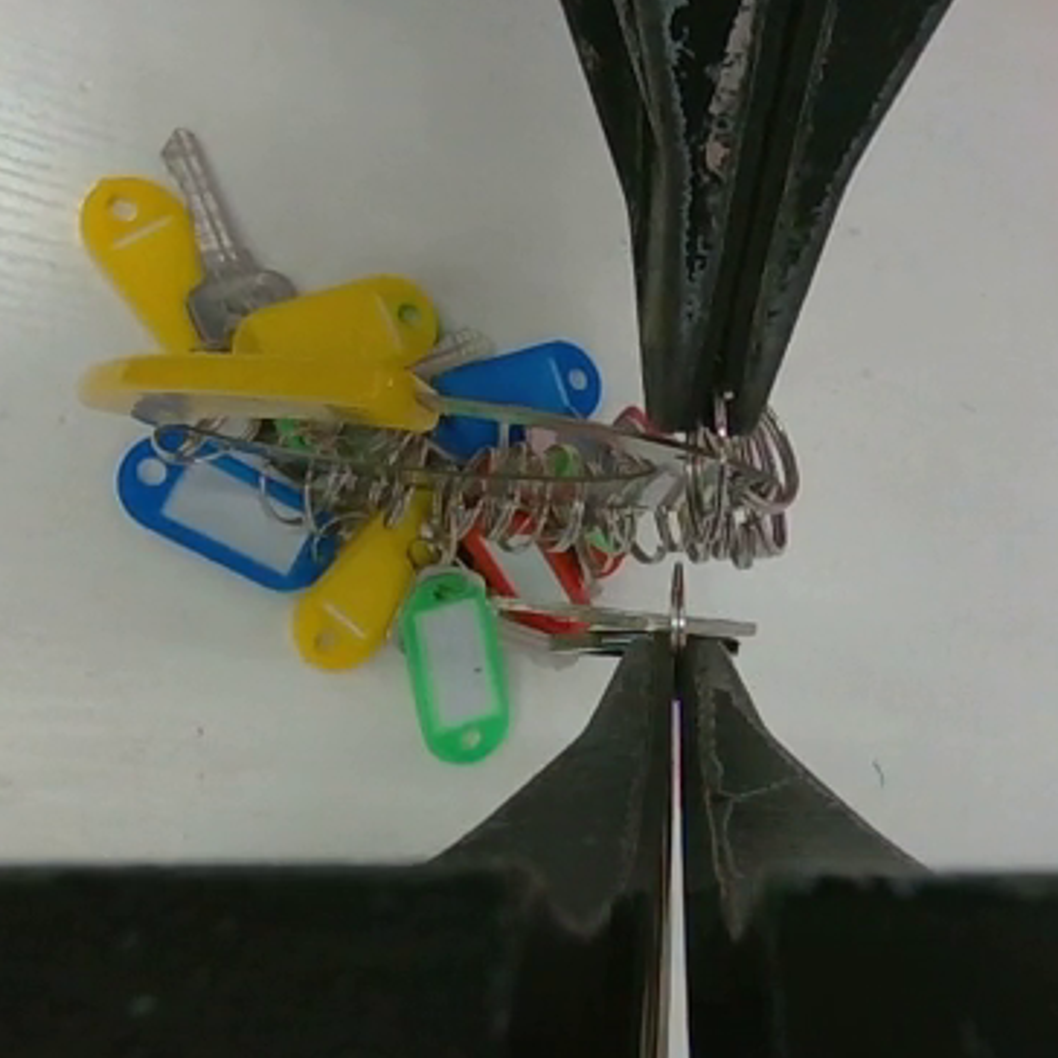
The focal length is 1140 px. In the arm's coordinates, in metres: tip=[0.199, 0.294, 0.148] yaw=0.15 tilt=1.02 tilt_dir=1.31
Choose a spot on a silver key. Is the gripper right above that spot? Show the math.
Silver key: at (233, 289)
Spot straight below the gripper: (367, 610)
Gap right in the image ≈ -0.029 m
Gap up in the image ≈ 0.071 m
Image right, in the arm's axes = (cos(yaw), sin(yaw)) = (cos(0.15), sin(0.15)) = (0.989, 0.149)
Image up, in the arm's axes = (-sin(yaw), cos(yaw)) = (-0.149, 0.989)
Move = gap right · image right + gap up · image up = -0.029 · (0.989, 0.149) + 0.071 · (-0.149, 0.989) = (-0.039, 0.066) m
New position = tip + move = (0.199, 0.294) + (-0.039, 0.066) = (0.160, 0.360) m
Distance to move = √((-0.039)² + 0.066²) = 0.077 m
Lined up (within 0.02 m)? 0.077 ≥ 0.02, so no
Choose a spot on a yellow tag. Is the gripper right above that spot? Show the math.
Yellow tag: at (135, 225)
Spot straight below the gripper: (367, 610)
Gap right in the image ≈ -0.048 m
Gap up in the image ≈ 0.082 m
Image right, in the arm's axes = (cos(yaw), sin(yaw)) = (cos(0.15), sin(0.15)) = (0.989, 0.149)
Image up, in the arm's axes = (-sin(yaw), cos(yaw)) = (-0.149, 0.989)
Move = gap right · image right + gap up · image up = -0.048 · (0.989, 0.149) + 0.082 · (-0.149, 0.989) = (-0.060, 0.074) m
New position = tip + move = (0.199, 0.294) + (-0.060, 0.074) = (0.139, 0.368) m
Distance to move = √((-0.060)² + 0.074²) = 0.095 m
Lined up (within 0.02 m)? 0.095 ≥ 0.02, so no
